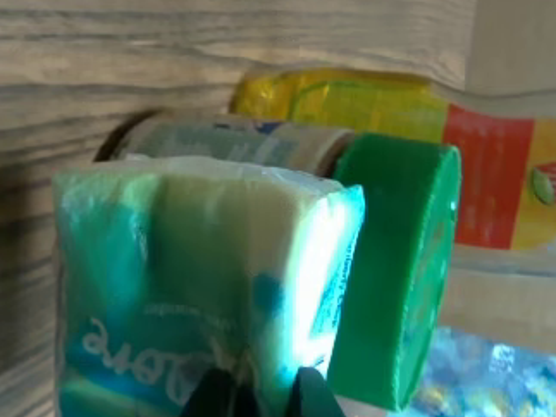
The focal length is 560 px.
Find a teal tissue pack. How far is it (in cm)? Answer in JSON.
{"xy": [207, 243], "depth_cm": 9.0}
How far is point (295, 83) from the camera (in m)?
0.20
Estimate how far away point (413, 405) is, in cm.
97.3
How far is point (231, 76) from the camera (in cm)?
20.3
